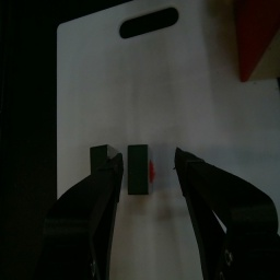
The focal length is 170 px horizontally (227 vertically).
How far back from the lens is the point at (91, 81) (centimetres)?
23 centimetres
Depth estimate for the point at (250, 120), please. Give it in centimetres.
19 centimetres
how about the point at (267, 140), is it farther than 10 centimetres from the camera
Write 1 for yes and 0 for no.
1
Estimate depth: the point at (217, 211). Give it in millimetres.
82 millimetres
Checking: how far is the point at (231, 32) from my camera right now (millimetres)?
204 millimetres
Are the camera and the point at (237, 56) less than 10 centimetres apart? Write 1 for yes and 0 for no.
0
